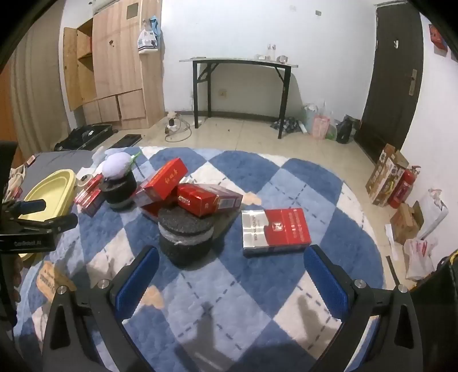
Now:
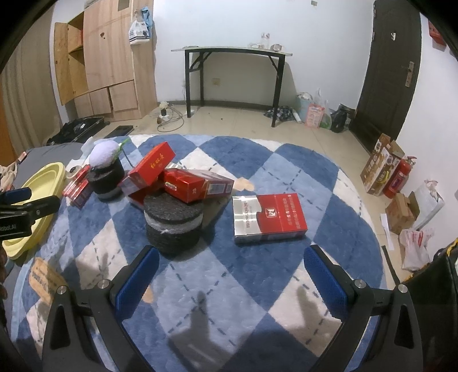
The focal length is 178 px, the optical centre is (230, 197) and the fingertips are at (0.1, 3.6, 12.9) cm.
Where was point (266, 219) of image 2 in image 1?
[272, 232]
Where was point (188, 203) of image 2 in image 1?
[200, 217]
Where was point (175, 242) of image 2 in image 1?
[186, 253]
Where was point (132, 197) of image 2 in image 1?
[144, 209]
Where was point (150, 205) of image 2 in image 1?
[164, 218]
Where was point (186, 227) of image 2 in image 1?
[198, 239]
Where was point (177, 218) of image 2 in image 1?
[190, 231]
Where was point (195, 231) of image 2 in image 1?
[206, 243]
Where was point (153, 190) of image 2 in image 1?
[166, 203]
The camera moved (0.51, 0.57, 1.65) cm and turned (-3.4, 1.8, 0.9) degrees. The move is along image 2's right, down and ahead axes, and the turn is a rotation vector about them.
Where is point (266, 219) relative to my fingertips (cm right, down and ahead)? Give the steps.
Same point in image 1: (272, 232)
Lens distortion: small
Without the rotation = (272, 232) rotated by (3.4, -1.8, -0.9) degrees = (266, 220)
Shift in y = 220 - 219 = 1 px, too small to triangulate
Estimated depth ~ 23.7 cm
Right of the camera = (x - centre x) * depth / focal length = (266 - 230) * 23.7 / 178 = 4.8 cm
Down from the camera = (y - centre y) * depth / focal length = (219 - 197) * 23.7 / 178 = 2.9 cm
Offset = (right, down, depth) - fingertips = (4.8, 2.9, 23.7) - (0.1, 3.6, 12.9) = (4.7, -0.7, 10.8) cm
Between the fingers? no
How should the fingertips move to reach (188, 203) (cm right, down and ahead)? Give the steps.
Same point in image 1: (200, 217)
Lens distortion: small
Without the rotation = (200, 217) rotated by (3.4, -1.8, -0.9) degrees = (195, 207)
Shift in x = 195 - 188 = 7 px, too small to triangulate
Estimated depth ~ 22.0 cm
Right of the camera = (x - centre x) * depth / focal length = (188 - 230) * 22.0 / 178 = -5.2 cm
Down from the camera = (y - centre y) * depth / focal length = (203 - 197) * 22.0 / 178 = 0.7 cm
Offset = (right, down, depth) - fingertips = (-5.2, 0.7, 22.0) - (0.1, 3.6, 12.9) = (-5.3, -2.9, 9.1) cm
Between the fingers? no
